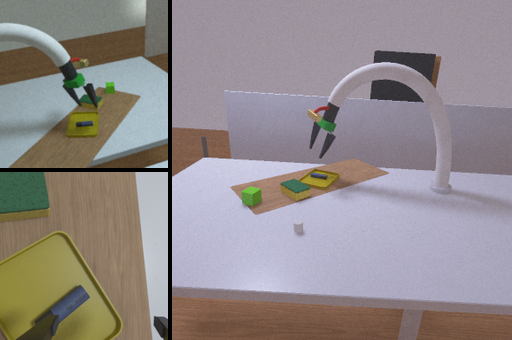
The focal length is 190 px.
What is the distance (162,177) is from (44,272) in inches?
9.29

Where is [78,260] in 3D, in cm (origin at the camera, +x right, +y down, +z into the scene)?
(-0.7, 0.7, 25.7)

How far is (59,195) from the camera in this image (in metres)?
0.266

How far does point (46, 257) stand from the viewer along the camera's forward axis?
25.0 cm

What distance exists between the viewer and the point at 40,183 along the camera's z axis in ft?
0.744

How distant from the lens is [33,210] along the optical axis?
22.6cm

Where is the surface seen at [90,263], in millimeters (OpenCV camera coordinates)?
(9, 10, 262)

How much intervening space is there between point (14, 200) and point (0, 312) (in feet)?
0.441

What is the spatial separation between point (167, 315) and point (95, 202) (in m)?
0.196

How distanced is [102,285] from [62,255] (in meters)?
0.068

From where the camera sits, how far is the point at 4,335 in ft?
0.769

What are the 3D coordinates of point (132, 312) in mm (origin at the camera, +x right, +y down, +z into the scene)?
(68, 80, 264)

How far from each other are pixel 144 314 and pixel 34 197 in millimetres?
213

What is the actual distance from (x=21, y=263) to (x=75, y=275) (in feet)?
0.233

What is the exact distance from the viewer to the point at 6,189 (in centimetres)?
21.9

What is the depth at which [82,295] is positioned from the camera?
0.231 metres

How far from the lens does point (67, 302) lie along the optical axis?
8.99 inches

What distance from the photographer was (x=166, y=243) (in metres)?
0.287
